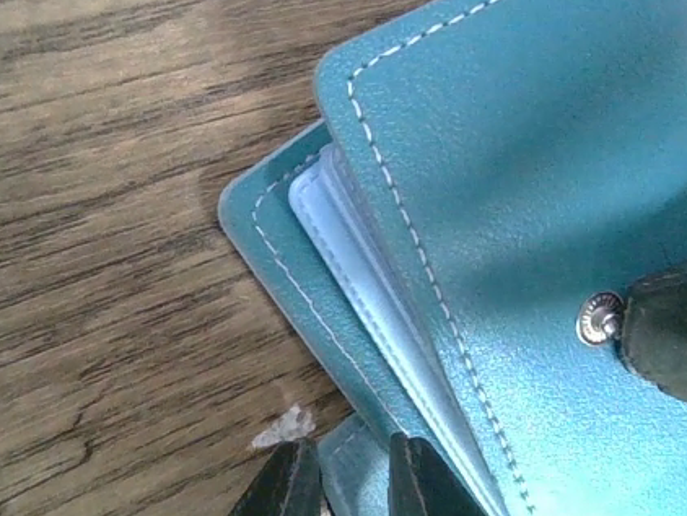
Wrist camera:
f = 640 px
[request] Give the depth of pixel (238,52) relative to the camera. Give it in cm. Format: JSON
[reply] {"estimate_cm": 9.0}
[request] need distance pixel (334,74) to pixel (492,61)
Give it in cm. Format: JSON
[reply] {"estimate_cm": 2.2}
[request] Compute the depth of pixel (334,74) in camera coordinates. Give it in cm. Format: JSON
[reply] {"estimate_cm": 7.6}
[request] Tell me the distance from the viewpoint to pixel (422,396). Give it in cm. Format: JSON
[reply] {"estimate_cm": 9.7}
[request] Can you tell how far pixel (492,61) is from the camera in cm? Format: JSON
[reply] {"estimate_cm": 8.2}
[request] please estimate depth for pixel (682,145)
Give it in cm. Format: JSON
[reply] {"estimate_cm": 9.5}
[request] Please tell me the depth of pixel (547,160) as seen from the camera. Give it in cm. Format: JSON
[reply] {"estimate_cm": 8.7}
